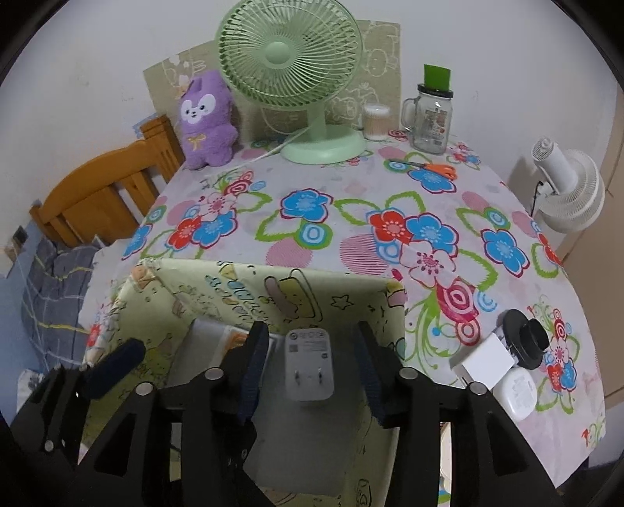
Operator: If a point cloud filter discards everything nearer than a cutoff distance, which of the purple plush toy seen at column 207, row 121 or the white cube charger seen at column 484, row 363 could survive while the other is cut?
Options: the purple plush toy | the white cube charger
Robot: the purple plush toy
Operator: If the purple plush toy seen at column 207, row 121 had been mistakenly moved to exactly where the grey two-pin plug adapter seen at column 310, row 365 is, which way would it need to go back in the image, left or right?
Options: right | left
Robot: left
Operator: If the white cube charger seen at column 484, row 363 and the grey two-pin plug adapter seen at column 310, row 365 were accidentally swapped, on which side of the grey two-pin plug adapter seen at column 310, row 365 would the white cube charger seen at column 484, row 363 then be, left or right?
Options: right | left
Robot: left
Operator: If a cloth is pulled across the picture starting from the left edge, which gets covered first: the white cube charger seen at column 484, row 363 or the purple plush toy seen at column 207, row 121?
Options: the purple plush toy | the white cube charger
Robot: the purple plush toy
